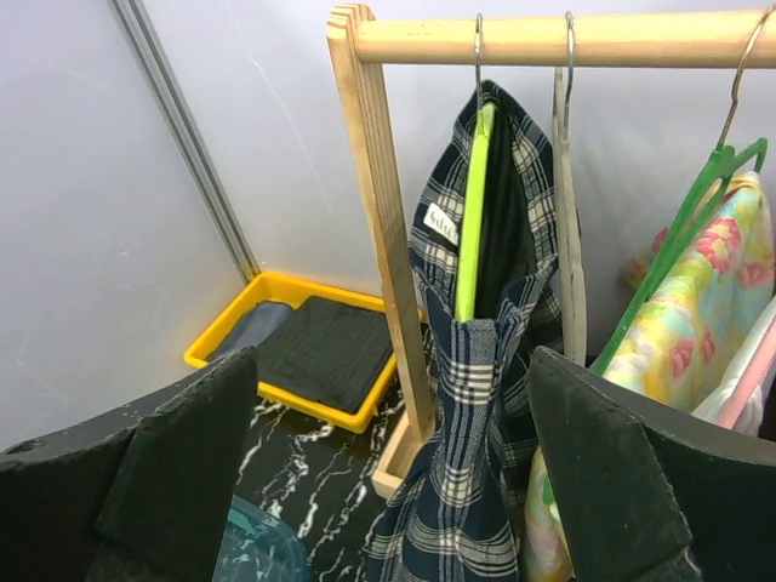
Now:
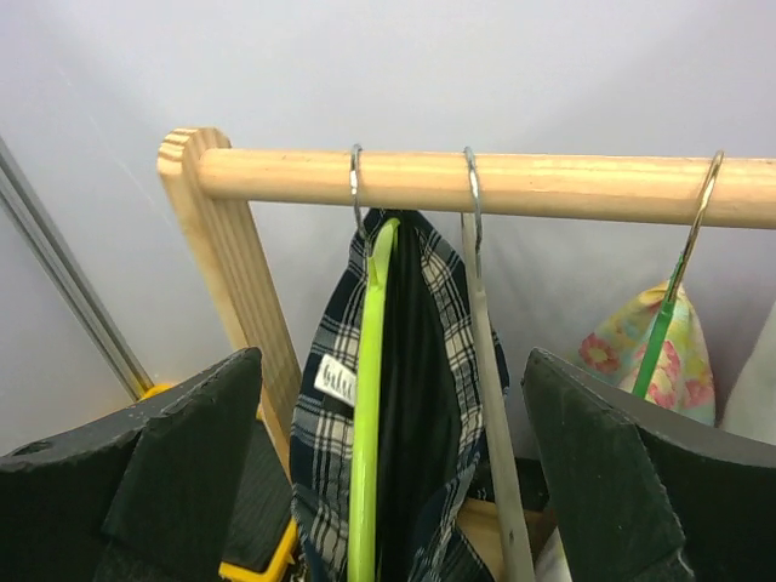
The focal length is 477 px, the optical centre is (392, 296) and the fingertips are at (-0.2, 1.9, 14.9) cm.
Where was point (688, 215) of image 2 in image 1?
[737, 57]
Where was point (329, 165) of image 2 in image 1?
[458, 29]
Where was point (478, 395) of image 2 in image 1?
[553, 247]
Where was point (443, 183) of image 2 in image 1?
[546, 39]
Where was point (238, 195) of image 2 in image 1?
[383, 58]
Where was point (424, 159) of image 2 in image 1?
[533, 21]
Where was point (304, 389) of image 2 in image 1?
[416, 224]
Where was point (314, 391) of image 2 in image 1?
[423, 225]
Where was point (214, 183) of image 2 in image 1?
[366, 48]
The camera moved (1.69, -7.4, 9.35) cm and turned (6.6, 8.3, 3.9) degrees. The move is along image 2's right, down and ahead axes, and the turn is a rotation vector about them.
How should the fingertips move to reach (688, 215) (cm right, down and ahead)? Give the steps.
In image 1: (737, 57)
Lens distortion: small
Corrected for the turn = (737, 57) rotated by (-6.6, -8.3, -3.9) degrees = (615, 121)
Shift in y = 121 − 215 = -94 px
Pixels from centre = 121 − 296 = -175 px
Depth = (focal length × move down − pixels from centre × move ahead) / shift = (477 × (-7.4) − (-175) × 9.35) / (-94) = (-3529.8 − (-1636.25)) / (-94) = -1893.55 / (-94) = 20.1 cm
Right of the camera ≈ 12.6 cm
Down from the camera ≈ -3.5 cm
From the fingertips = (right, down, depth) − fingertips = (12.6, -3.5, 20.1) − (-0.2, 1.9, 14.9) = (12.8, -5.4, 5.2) cm
Between the fingers? no
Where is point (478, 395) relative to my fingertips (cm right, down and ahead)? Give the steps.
In image 1: (553, 247)
Lens distortion: small
Corrected for the turn = (553, 247) rotated by (-6.6, -8.3, -3.9) degrees = (477, 295)
Shift in y = 295 − 395 = -100 px
Pixels from centre = 295 − 296 = -1 px
Depth = (focal length × move down − pixels from centre × move ahead) / shift = (477 × (-7.4) − (-1) × 9.35) / (-100) = (-3529.8 − (-9.35)) / (-100) = -3520.45 / (-100) = 35.2 cm
Right of the camera = (x − centre x) × depth / focal length = (478 − 392) × 35.2 / 477 = 6.3 cm
Down from the camera = (y − centre y) × depth / focal length = (395 − 296) × 35.2 / 477 = 7.3 cm
From the fingertips = (right, down, depth) − fingertips = (6.3, 7.3, 35.2) − (-0.2, 1.9, 14.9) = (6.5, 5.4, 20.3) cm
Between the fingers? no
